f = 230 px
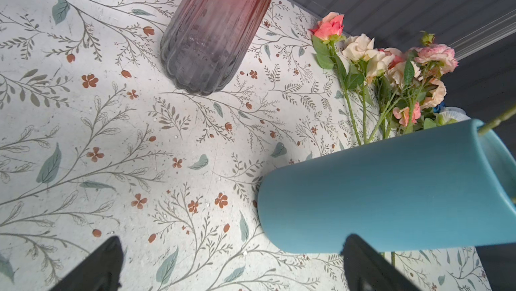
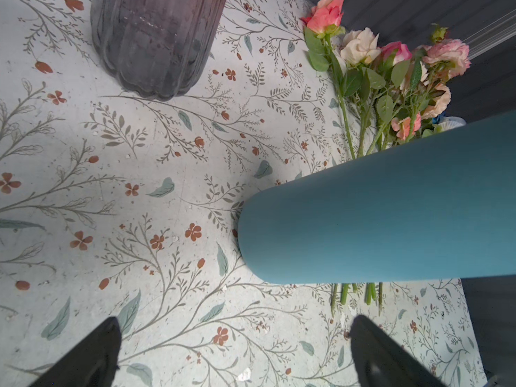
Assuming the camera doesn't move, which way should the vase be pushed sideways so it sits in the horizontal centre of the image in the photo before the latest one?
left
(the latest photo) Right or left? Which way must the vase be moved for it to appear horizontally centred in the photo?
right
